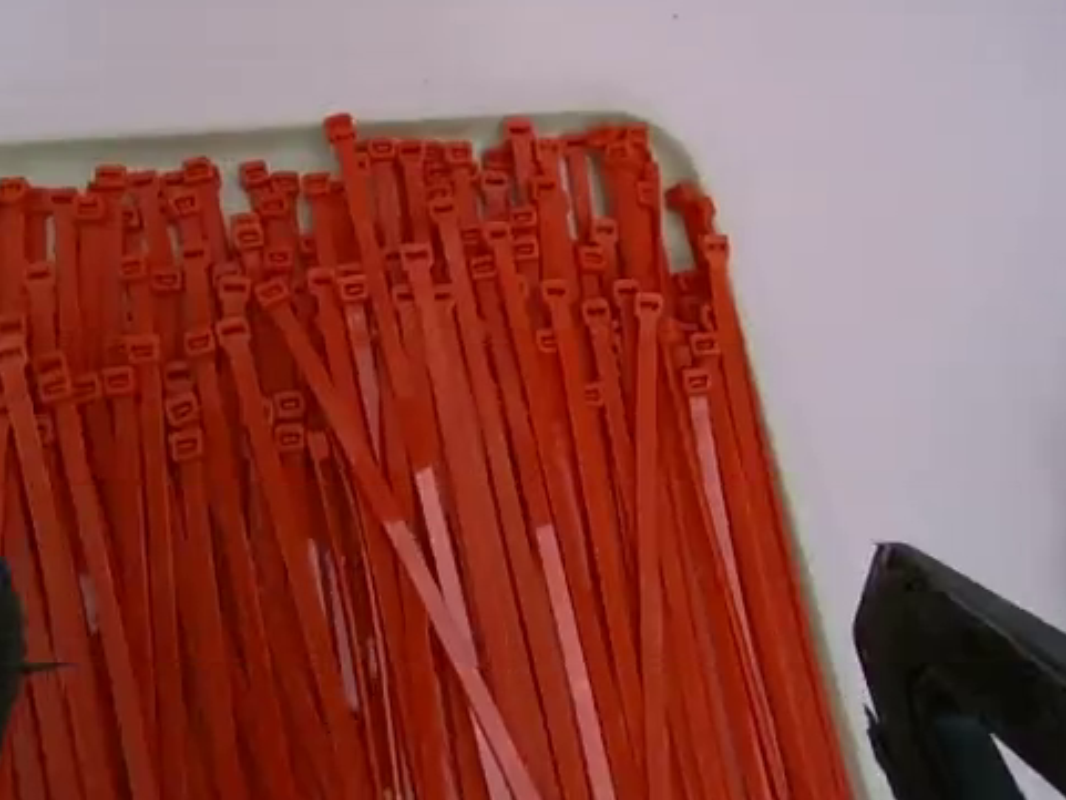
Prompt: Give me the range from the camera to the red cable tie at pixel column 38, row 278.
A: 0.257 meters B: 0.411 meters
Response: A: 0.257 meters

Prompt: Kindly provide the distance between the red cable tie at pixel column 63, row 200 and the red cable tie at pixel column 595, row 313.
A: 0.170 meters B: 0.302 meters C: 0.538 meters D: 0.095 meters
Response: A: 0.170 meters

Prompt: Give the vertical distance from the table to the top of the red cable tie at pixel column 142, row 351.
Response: 0.019 meters

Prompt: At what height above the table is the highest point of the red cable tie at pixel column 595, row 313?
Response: 0.016 meters

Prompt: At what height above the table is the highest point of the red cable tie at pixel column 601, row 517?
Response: 0.017 meters

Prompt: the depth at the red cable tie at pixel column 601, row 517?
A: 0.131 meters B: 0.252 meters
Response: B: 0.252 meters

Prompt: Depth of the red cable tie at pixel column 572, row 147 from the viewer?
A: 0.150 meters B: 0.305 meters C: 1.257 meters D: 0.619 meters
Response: B: 0.305 meters

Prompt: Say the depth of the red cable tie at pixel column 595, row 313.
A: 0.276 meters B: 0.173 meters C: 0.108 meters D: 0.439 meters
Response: A: 0.276 meters

